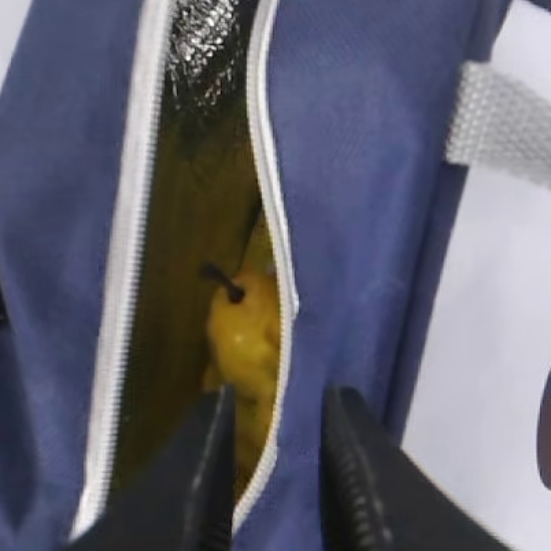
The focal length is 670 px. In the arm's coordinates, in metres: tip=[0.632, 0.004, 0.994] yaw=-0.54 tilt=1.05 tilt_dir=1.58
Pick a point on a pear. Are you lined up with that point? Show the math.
Pear: at (247, 329)
Where the gripper would land if it went straight down: (504, 483)
Offset right in the picture ≈ -0.053 m
Offset up in the picture ≈ 0.045 m
Picture right, in the arm's axes = (cos(yaw), sin(yaw)) = (cos(-0.54), sin(-0.54)) = (0.858, -0.514)
Picture up, in the arm's axes = (-sin(yaw), cos(yaw)) = (0.514, 0.858)
Move = offset right × picture right + offset up × picture up = -0.053 × (0.858, -0.514) + 0.045 × (0.514, 0.858) = (-0.022, 0.066) m
Target = tip + move = (0.632, 0.004) + (-0.022, 0.066) = (0.610, 0.070) m
Distance to move = √((-0.022)² + 0.066²) = 0.070 m
Lined up (within 0.02 m)? 0.070 ≥ 0.02, so no
